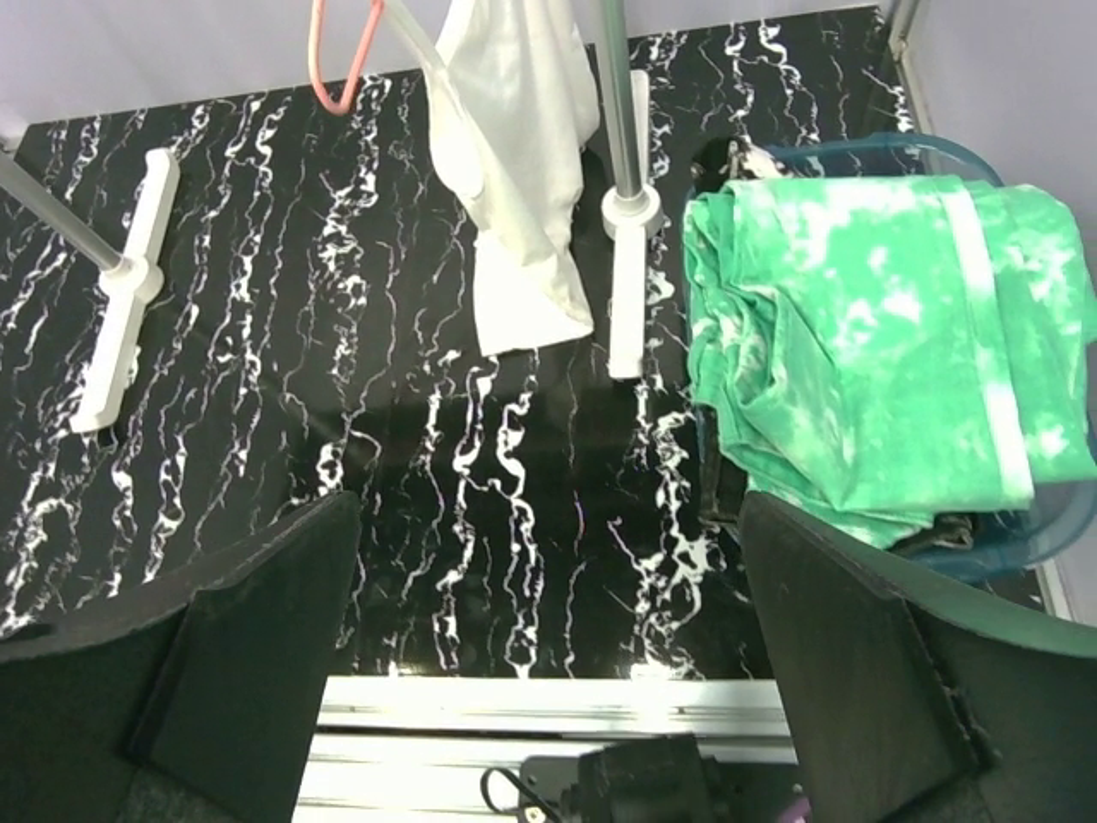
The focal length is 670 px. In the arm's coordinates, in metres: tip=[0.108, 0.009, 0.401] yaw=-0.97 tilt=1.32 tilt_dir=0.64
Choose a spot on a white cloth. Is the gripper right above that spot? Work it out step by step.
White cloth: pixel (511, 93)
Where the gripper would land: (645, 670)
Gap right in the image ≈ -0.061 m
Gap up in the image ≈ 0.381 m
Image right, in the arm's axes = (cos(yaw), sin(yaw)) = (cos(-0.97), sin(-0.97)) = (0.565, -0.825)
Image up, in the arm's axes = (-sin(yaw), cos(yaw)) = (0.825, 0.565)
Move = gap right × image right + gap up × image up = -0.061 × (0.565, -0.825) + 0.381 × (0.825, 0.565) = (0.280, 0.266) m
Goal = tip + move = (0.108, 0.009) + (0.280, 0.266) = (0.388, 0.275) m
Distance to move = √(0.280² + 0.266²) = 0.386 m
Lined up (within 0.02 m)? 0.386 ≥ 0.02, so no
